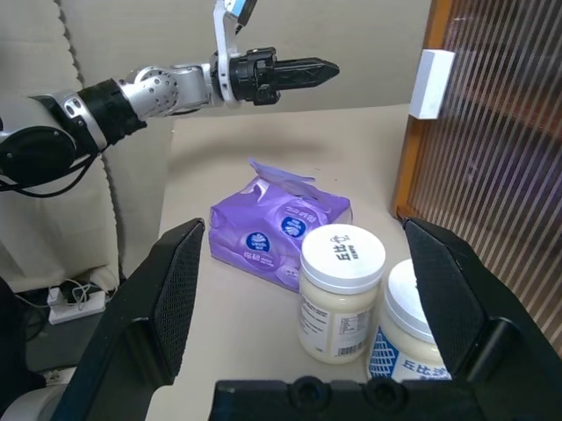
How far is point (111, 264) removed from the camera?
111.9 centimetres

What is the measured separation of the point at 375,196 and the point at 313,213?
0.155 metres

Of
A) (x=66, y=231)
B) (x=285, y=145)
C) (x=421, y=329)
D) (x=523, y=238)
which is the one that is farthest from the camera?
(x=66, y=231)

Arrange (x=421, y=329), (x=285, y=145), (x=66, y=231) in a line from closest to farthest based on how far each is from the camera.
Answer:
(x=421, y=329), (x=285, y=145), (x=66, y=231)

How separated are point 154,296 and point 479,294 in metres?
0.067

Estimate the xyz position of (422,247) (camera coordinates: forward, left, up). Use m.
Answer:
(0.097, -0.041, -0.011)

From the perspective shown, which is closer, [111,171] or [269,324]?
[269,324]

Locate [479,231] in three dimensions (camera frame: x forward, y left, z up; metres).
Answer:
(0.278, -0.164, -0.018)

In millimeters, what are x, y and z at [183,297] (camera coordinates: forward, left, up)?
(87, 23, -22)

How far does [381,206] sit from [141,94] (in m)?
0.295

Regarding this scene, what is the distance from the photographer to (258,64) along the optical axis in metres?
0.375

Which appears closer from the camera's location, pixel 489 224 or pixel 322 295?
pixel 322 295

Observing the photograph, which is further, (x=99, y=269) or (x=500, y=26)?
(x=99, y=269)

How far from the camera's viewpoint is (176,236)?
0.091 metres

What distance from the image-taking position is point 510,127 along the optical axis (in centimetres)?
23.6

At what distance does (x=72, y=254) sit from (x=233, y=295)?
3.081 feet

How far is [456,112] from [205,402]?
11.60 inches

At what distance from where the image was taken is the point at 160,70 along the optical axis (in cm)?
37.7

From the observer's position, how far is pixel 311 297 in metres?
0.223

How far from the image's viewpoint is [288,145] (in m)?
0.543

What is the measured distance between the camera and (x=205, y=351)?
26.3cm

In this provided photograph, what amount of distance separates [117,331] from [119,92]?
0.354 meters

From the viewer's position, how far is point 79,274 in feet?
3.616
